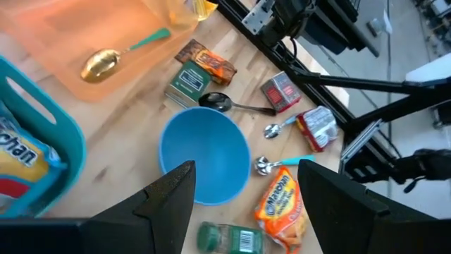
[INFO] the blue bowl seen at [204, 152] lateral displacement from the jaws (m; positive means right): -0.05
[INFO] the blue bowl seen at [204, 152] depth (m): 0.40
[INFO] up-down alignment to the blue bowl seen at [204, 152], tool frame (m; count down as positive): 0.12
